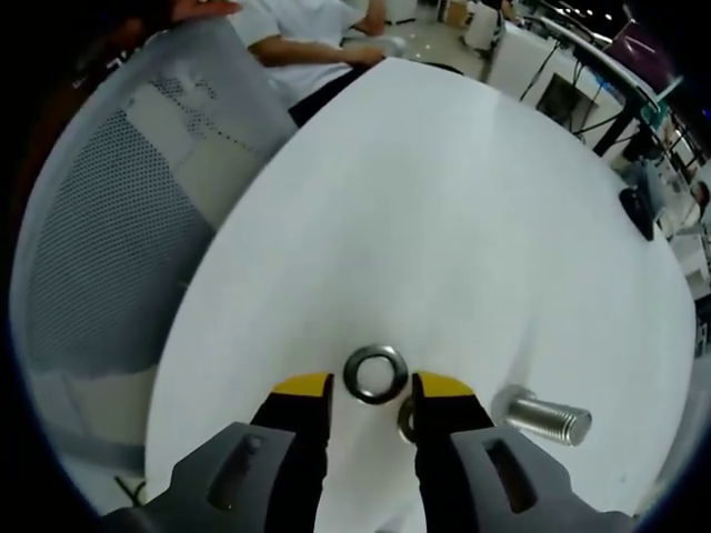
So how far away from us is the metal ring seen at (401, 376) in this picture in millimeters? Approx. 122 mm
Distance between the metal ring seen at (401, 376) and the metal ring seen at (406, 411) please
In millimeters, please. Approx. 21 mm
